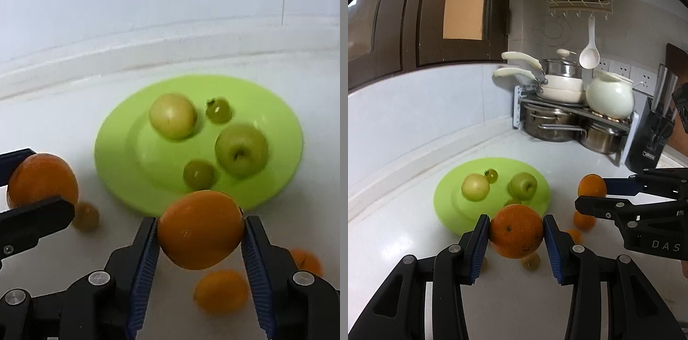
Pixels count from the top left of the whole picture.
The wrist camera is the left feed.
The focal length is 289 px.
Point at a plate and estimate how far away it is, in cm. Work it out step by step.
Position in the image: (281, 114)
Opposite edges: (93, 149), (303, 137)
Size in pixels = sqrt((303 - 93)**2 + (149 - 137)**2) = 210 px
Physical size ~ 22.4 cm
Distance = focal length * physical size / size in pixels = 289 * 22.4 / 210 = 30.8 cm
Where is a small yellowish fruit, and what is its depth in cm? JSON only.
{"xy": [86, 216], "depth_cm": 23.5}
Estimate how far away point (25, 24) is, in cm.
37.8
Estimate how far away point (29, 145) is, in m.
0.340
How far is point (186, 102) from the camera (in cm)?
30.1
